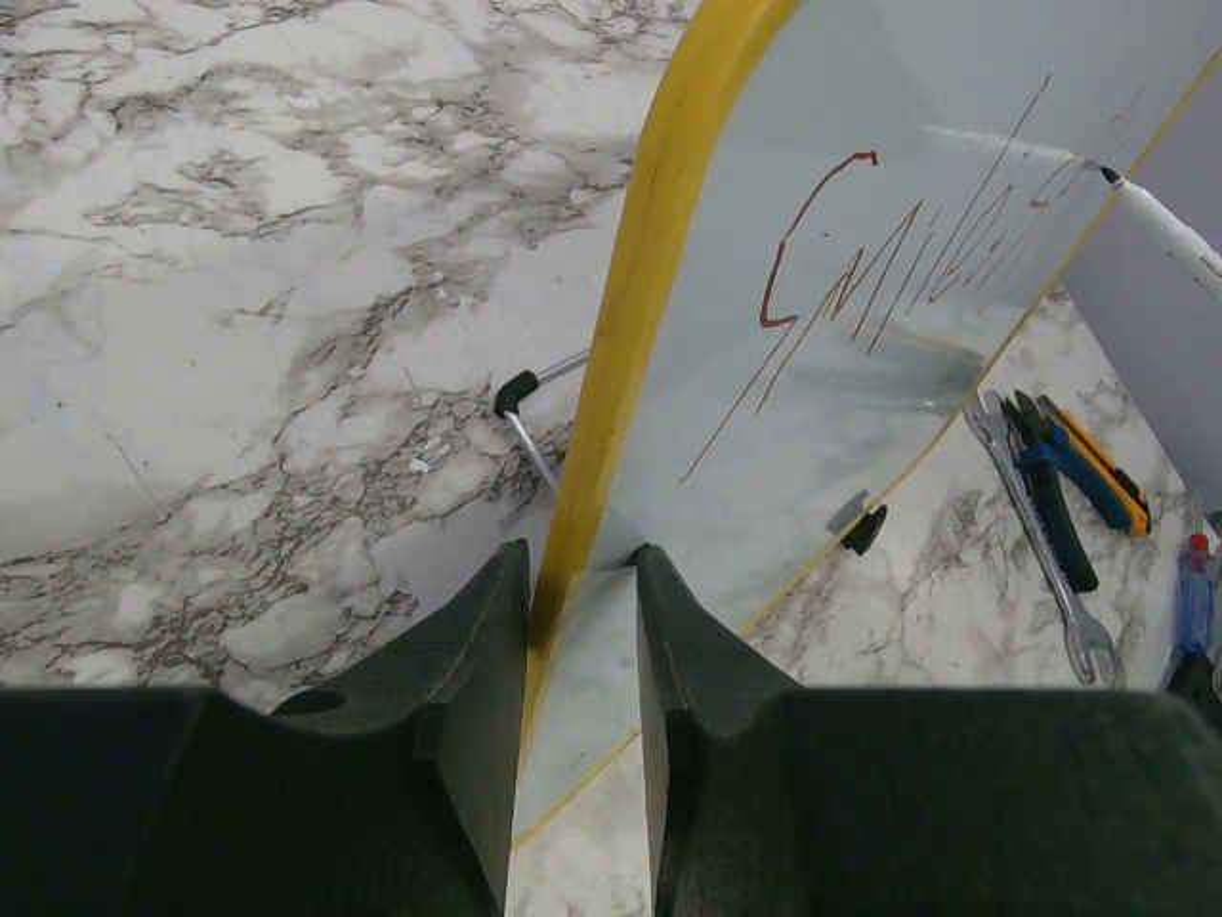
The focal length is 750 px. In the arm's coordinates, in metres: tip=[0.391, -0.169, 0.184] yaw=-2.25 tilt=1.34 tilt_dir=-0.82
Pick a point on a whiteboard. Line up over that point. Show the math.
Whiteboard: at (902, 186)
Going straight down, the gripper lands at: (583, 562)
Error right in the picture ≈ 0.020 m
Error up in the picture ≈ 0.047 m
Picture right, in the arm's axes = (cos(yaw), sin(yaw)) = (cos(-2.25), sin(-2.25)) = (-0.628, -0.778)
Picture up, in the arm's axes = (-sin(yaw), cos(yaw)) = (0.778, -0.628)
Move = error right * picture right + error up * picture up = 0.020 * (-0.628, -0.778) + 0.047 * (0.778, -0.628) = (0.024, -0.045) m
Goal = tip + move = (0.391, -0.169) + (0.024, -0.045) = (0.415, -0.214) m
Length of the move = sqrt(0.024^2 + (-0.045)^2) = 0.051 m
Lined up to begin with (within 0.02 m)? 0.051 >= 0.02, so no
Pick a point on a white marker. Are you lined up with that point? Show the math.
White marker: at (1186, 247)
Going straight down, the gripper lands at: (583, 562)
Error right in the picture ≈ 0.209 m
Error up in the picture ≈ 0.133 m
Picture right, in the arm's axes = (cos(yaw), sin(yaw)) = (cos(-2.25), sin(-2.25)) = (-0.628, -0.778)
Picture up, in the arm's axes = (-sin(yaw), cos(yaw)) = (0.778, -0.628)
Move = error right * picture right + error up * picture up = 0.209 * (-0.628, -0.778) + 0.133 * (0.778, -0.628) = (-0.028, -0.246) m
Goal = tip + move = (0.391, -0.169) + (-0.028, -0.246) = (0.363, -0.415) m
Length of the move = sqrt((-0.028)^2 + (-0.246)^2) = 0.248 m
Lined up (within 0.02 m)? 0.248 >= 0.02, so no
